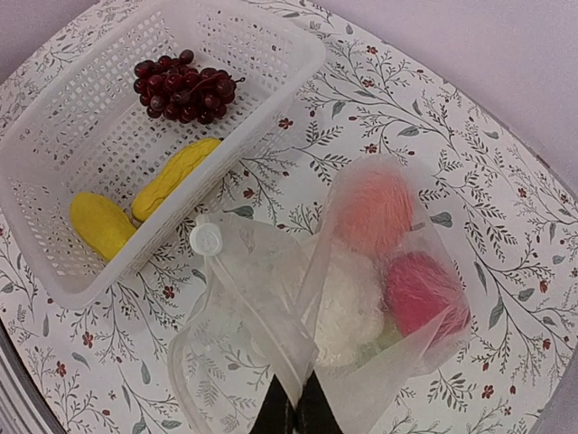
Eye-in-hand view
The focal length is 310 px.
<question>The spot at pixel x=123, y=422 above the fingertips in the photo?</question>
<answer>no</answer>
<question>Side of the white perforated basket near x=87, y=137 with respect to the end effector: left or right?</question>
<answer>left</answer>
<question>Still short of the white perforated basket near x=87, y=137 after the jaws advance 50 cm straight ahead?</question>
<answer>no</answer>
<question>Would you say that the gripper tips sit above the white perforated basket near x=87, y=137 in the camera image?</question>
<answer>no</answer>
